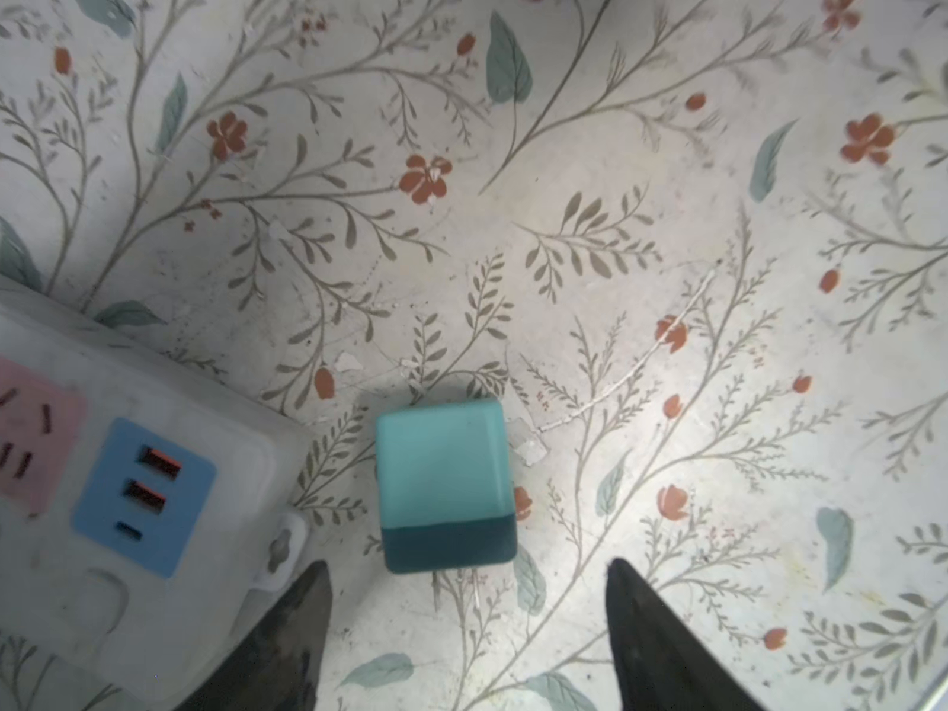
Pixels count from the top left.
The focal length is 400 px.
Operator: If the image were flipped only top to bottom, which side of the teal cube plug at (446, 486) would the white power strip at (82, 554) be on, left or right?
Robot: left
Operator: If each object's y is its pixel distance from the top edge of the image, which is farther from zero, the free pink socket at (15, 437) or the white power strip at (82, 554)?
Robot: the white power strip
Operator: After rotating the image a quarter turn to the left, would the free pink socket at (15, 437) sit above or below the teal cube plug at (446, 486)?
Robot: below
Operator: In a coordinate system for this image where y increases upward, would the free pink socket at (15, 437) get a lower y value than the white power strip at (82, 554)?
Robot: no
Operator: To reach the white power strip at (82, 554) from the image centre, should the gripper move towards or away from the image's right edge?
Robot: away from
